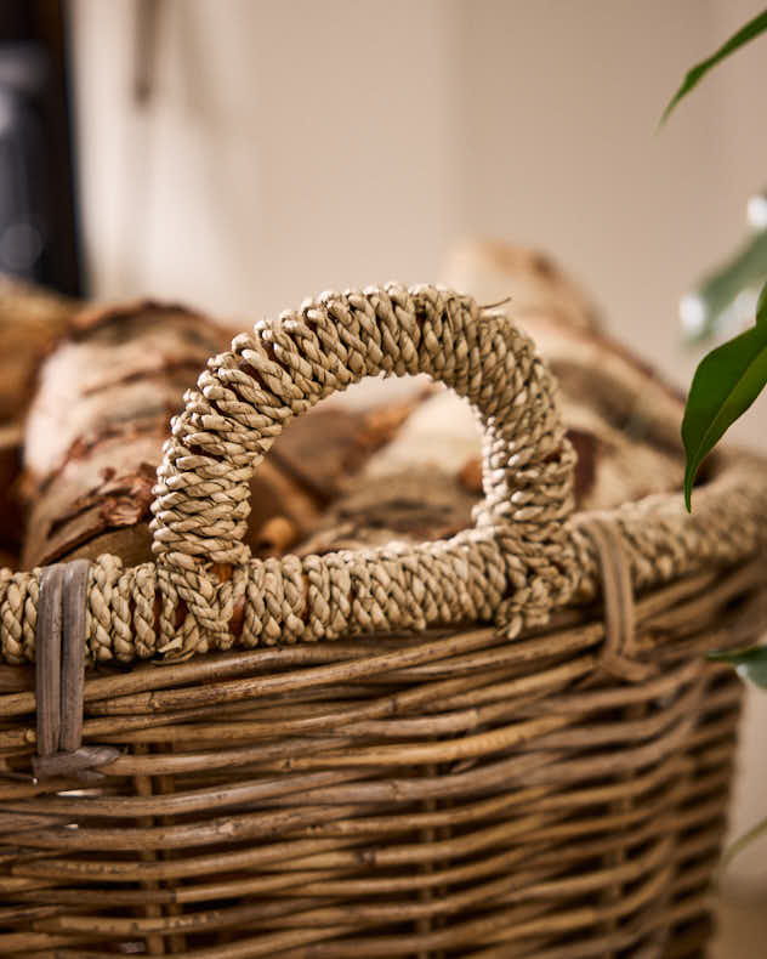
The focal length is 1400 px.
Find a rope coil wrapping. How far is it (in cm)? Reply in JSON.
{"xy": [328, 369], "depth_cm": 56.8}
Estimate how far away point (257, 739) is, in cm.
59.8
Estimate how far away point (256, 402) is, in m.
0.562
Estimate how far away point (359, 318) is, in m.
0.568
